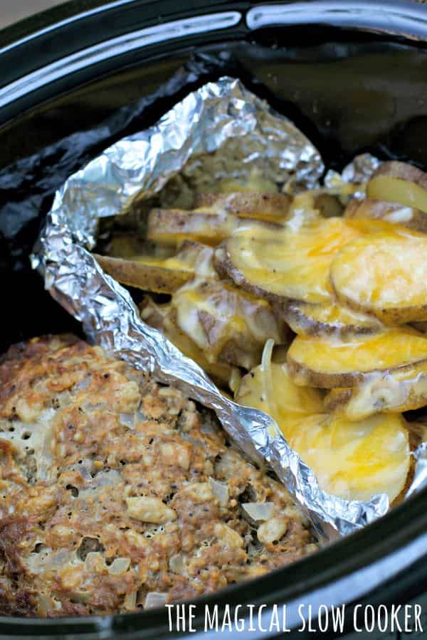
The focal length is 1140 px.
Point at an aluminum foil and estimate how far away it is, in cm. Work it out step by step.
Position in the image: (111, 308)
Edges: (146, 131), (321, 540)
Span in the image = sqrt((321 - 146)^2 + (540 - 131)^2) = 445 px
Real span ≈ 20.0 cm
Depth = focal length * real span / span in the image = 1140 * 20.0 / 445 = 51.2 cm
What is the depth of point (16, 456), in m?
0.447
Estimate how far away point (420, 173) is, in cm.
50.0
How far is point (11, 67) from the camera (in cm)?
49.8
